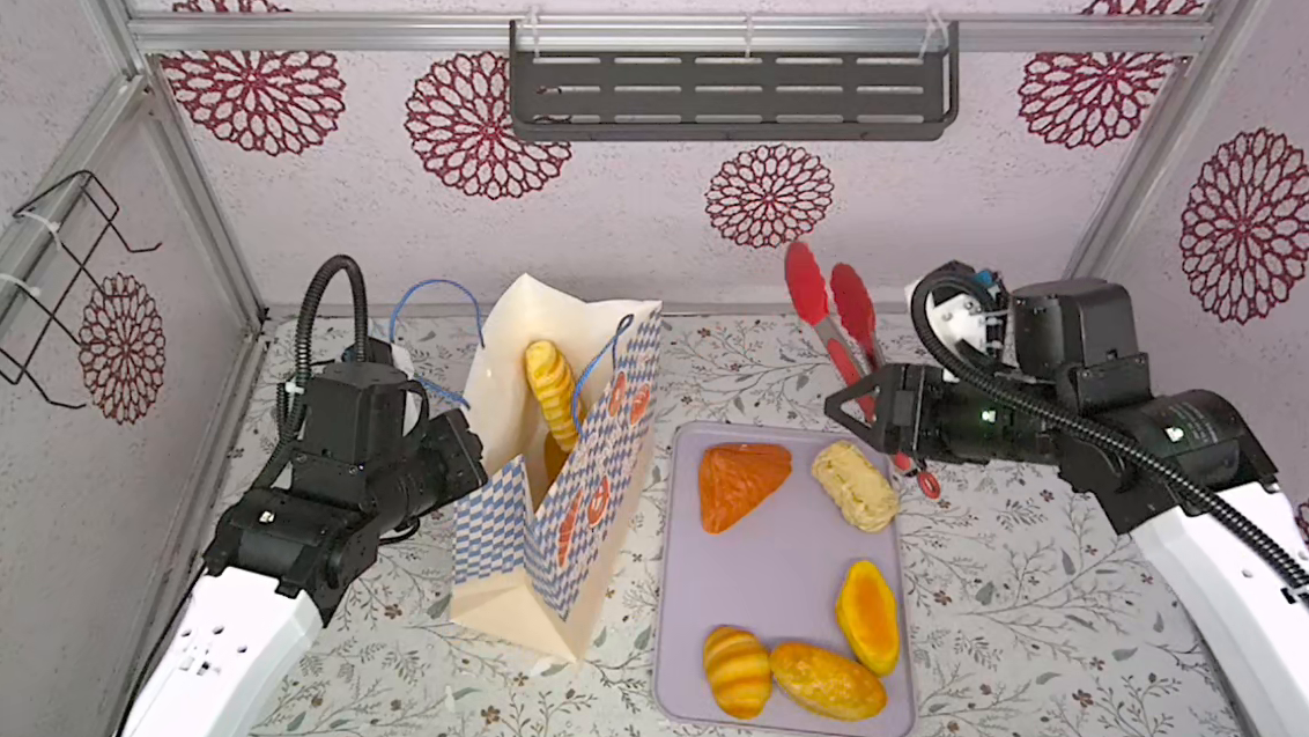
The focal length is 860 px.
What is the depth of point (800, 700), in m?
0.855
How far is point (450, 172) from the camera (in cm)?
111.0
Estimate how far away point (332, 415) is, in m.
0.553
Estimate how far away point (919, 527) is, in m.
1.018
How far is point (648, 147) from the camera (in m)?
1.089
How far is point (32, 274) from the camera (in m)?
0.773
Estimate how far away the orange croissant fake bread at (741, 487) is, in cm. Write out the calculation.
Real size ≈ 9.8 cm
Edge pixels: (699, 487), (783, 487)
Size in the image = 783 - 699 = 84 px
Distance from the camera = focal length * real size / size in the image = 860 * 9.8 / 84 = 100.3 cm
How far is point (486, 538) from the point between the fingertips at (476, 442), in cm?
9.1
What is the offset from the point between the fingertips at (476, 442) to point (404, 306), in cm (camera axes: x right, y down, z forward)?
-6.2, -12.2, -1.6
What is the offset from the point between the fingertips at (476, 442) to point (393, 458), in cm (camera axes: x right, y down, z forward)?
-2.6, 0.0, -18.5
